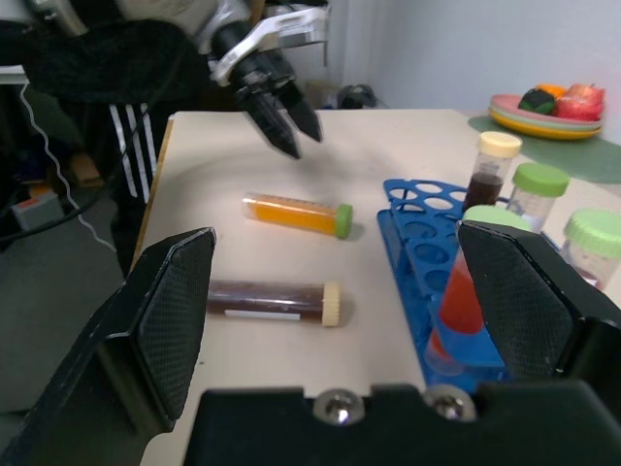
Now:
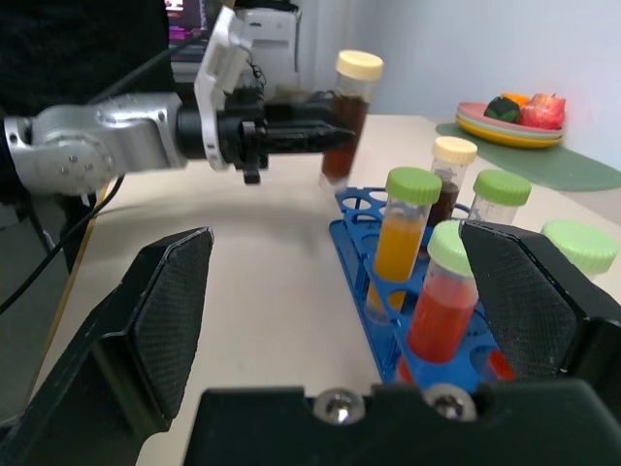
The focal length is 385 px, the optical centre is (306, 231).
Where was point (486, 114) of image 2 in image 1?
[520, 106]
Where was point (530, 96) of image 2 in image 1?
[566, 87]
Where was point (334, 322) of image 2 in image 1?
[375, 303]
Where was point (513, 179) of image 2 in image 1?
[548, 168]
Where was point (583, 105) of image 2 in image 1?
out of view
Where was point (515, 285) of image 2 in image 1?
on the gripper
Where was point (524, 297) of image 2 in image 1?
on the gripper
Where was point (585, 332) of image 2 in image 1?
on the gripper
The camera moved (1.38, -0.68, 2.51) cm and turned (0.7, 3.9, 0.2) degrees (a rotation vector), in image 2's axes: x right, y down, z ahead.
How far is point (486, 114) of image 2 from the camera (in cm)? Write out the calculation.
Match in image 1: (520, 106)
Lens distortion: small
With the camera's turn undone = (520, 106) rotated by (-0.7, -3.9, -0.2) degrees = (486, 115)
Shift in y = 115 − 114 = 1 px, too small to triangulate
Depth by eye ≈ 72.6 cm
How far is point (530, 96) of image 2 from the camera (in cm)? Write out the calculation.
Match in image 1: (566, 87)
Lens distortion: small
With the camera's turn undone = (566, 87) rotated by (-0.7, -3.9, -0.2) degrees = (528, 97)
Shift in x = 528 − 530 = -2 px, too small to triangulate
Depth by eye ≈ 77.2 cm
